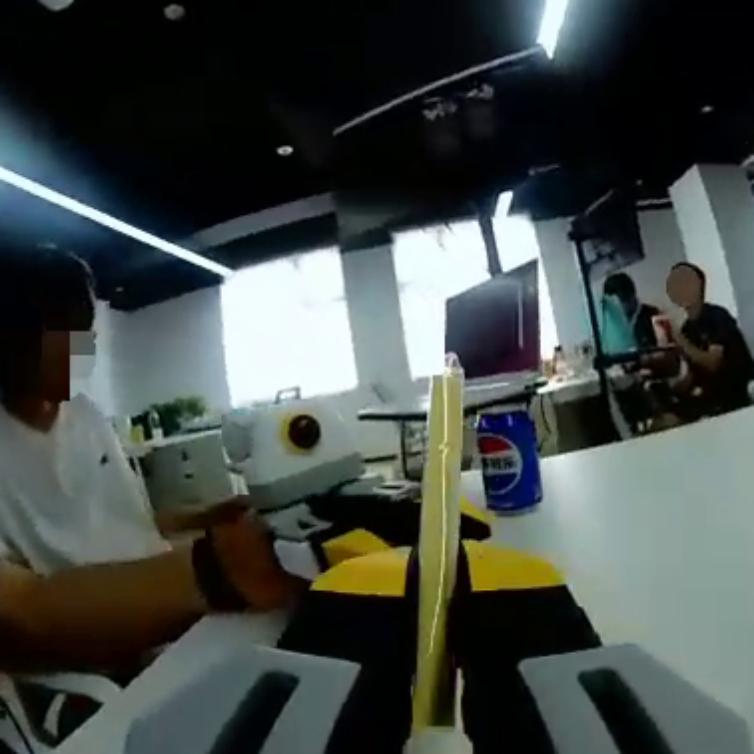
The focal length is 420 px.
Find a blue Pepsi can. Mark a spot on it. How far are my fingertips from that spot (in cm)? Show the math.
Where the fingertips would meet: pixel (471, 522), depth ≈ 12.8 cm
Blue Pepsi can: pixel (505, 433), depth ≈ 42.0 cm
Ahead = object depth - fingertip depth = 42.0 - 12.8 = 29.2 cm
Right of the fingertips ≈ 5.9 cm
Down from the fingertips ≈ 3.0 cm
Distance = √(ahead² + right² + down²) = √(29.2² + 5.9² + 3.0²) = 29.9 cm
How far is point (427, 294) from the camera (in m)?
4.456
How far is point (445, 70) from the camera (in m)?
2.202
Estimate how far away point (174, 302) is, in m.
4.327
